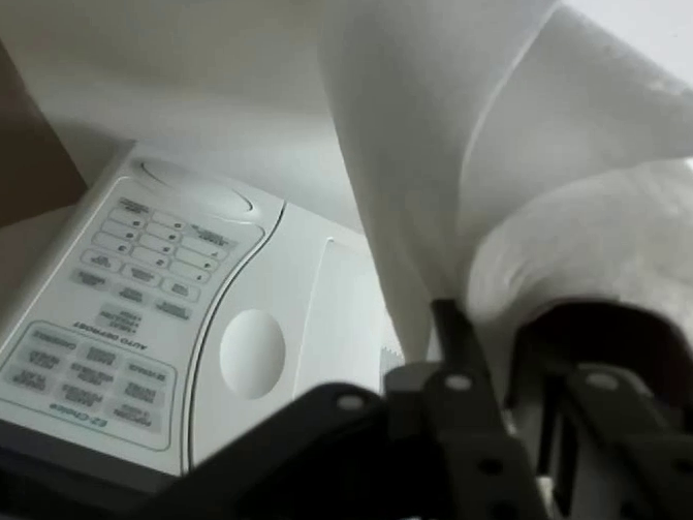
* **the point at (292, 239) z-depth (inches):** 16.8
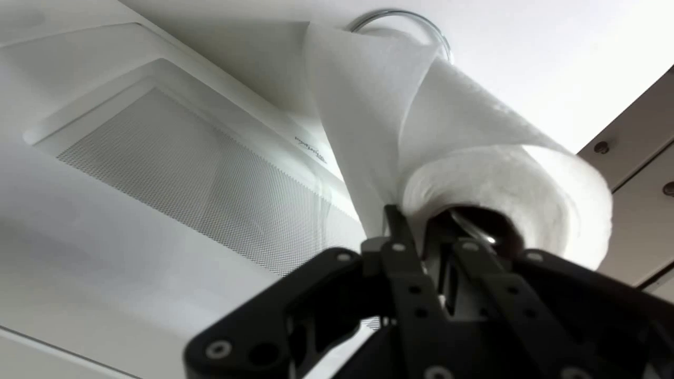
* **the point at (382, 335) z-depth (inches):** 3.6
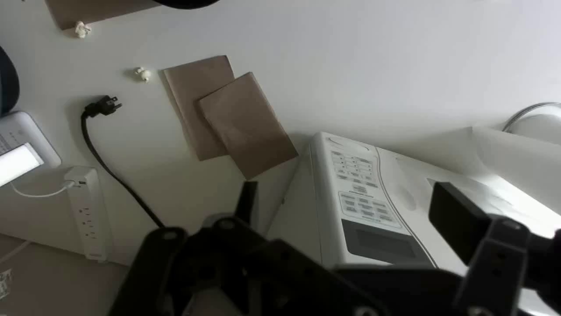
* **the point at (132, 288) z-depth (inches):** 3.3
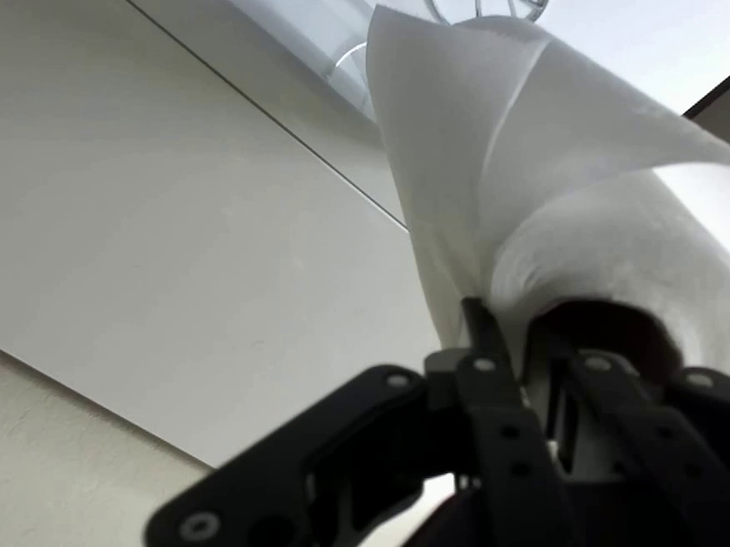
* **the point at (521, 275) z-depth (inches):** 5.9
